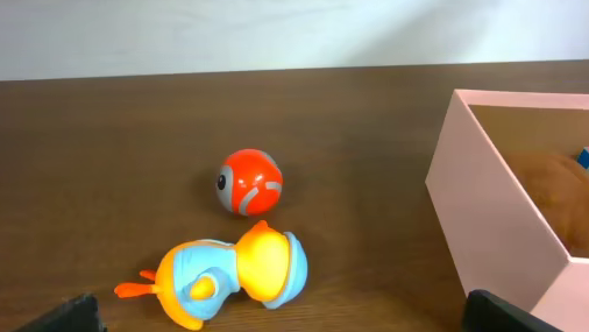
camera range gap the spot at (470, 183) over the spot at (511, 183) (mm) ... 55
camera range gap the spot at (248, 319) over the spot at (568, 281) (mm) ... 74
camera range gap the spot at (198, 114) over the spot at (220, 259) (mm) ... 255
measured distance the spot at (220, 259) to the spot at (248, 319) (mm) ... 54
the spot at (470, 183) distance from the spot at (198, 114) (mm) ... 341
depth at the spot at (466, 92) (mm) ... 321
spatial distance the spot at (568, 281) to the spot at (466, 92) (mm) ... 180
